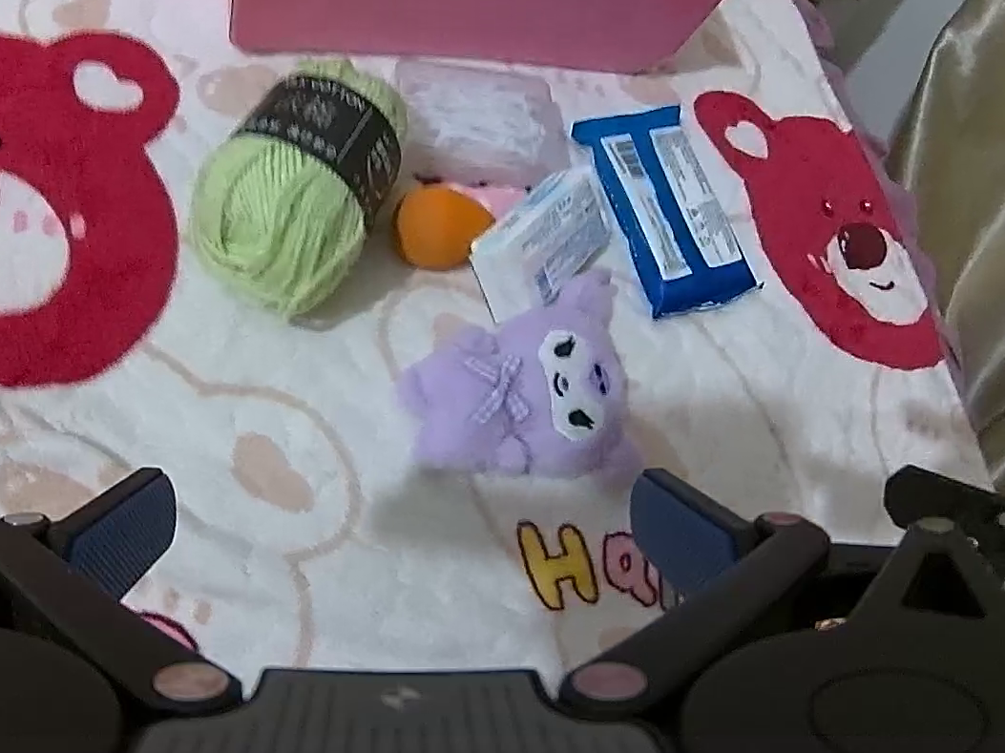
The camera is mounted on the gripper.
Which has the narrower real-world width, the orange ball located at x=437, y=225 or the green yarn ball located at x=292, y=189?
The orange ball.
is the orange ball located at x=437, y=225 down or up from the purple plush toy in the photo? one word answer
Up.
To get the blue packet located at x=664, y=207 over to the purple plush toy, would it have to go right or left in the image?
Left.
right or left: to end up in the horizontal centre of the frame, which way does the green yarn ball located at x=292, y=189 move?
Right.
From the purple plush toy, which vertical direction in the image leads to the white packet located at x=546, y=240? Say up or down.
Up.
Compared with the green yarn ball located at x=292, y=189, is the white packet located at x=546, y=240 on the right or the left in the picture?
Right.
